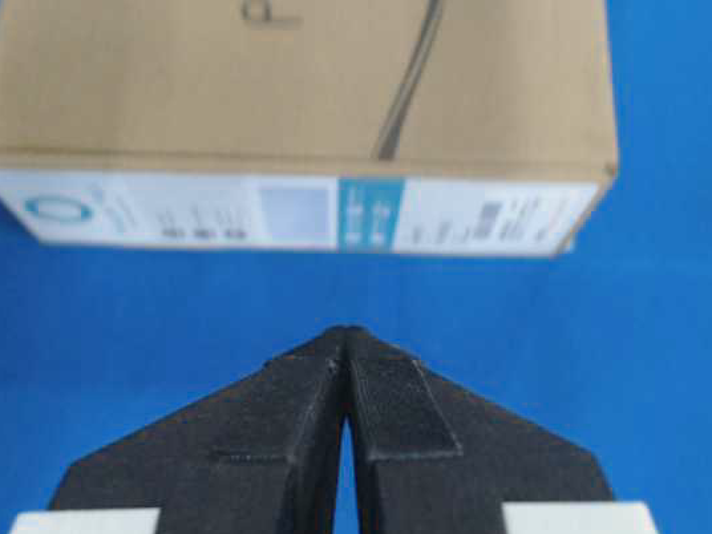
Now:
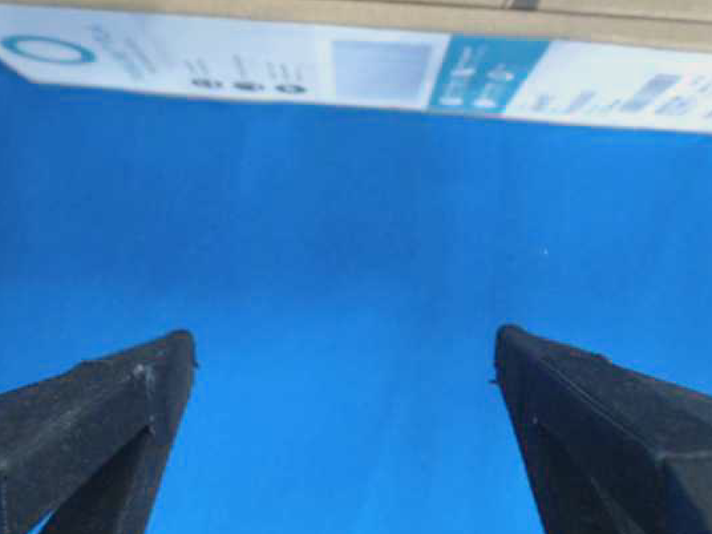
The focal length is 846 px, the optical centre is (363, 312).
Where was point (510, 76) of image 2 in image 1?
[388, 211]
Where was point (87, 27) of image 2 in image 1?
[87, 186]
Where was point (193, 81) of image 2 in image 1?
[163, 231]
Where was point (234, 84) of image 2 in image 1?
[193, 232]
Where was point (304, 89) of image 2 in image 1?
[245, 233]
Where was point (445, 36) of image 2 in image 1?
[334, 179]
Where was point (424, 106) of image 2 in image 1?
[335, 245]
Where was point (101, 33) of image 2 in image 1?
[98, 191]
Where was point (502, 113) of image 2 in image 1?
[393, 247]
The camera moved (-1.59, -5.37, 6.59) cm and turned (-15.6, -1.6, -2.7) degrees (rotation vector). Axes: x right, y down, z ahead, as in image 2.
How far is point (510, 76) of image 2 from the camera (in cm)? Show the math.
Same point in image 1: (388, 211)
Lens distortion: small
Without the rotation = (388, 211) rotated by (15.6, 1.6, 2.7) degrees = (425, -35)
Disparity in y = -35 − 76 = -111 px
Pixels from centre = -35 − 312 = -347 px
Depth = (focal length × move down − pixels from centre × move ahead) ÷ disparity = (846 × (-5.37) − (-347) × 6.59) ÷ (-111) = (-4543.02 − (-2286.73)) ÷ (-111) = -2256.29 ÷ (-111) = 20.3 cm
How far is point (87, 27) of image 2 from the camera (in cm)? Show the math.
Same point in image 1: (87, 186)
Lens distortion: small
Without the rotation = (87, 186) rotated by (15.6, 1.6, 2.7) degrees = (103, -77)
Disparity in y = -77 − 27 = -104 px
Pixels from centre = -77 − 312 = -389 px
Depth = (focal length × move down − pixels from centre × move ahead) ÷ disparity = (846 × (-5.37) − (-389) × 6.59) ÷ (-104) = (-4543.02 − (-2563.51)) ÷ (-104) = -1979.51 ÷ (-104) = 19.0 cm
